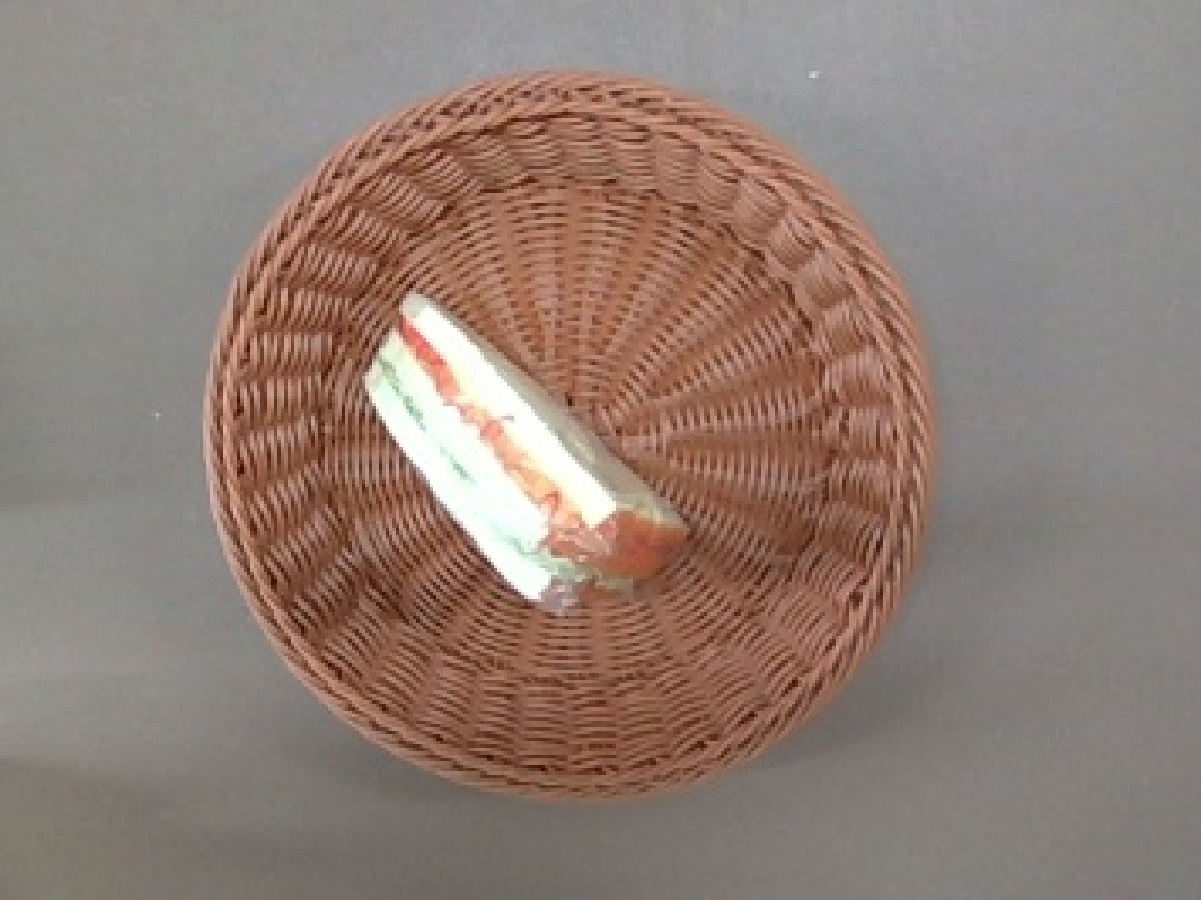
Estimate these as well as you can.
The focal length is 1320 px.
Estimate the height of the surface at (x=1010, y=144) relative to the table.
0 mm

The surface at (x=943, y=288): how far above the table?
0 mm

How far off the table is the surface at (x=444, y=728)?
43 mm

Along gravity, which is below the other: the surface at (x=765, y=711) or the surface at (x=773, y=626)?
the surface at (x=773, y=626)

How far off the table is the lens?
576 mm

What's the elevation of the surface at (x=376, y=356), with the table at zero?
16 mm

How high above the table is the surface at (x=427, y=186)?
30 mm

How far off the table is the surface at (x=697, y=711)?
36 mm

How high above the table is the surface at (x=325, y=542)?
21 mm

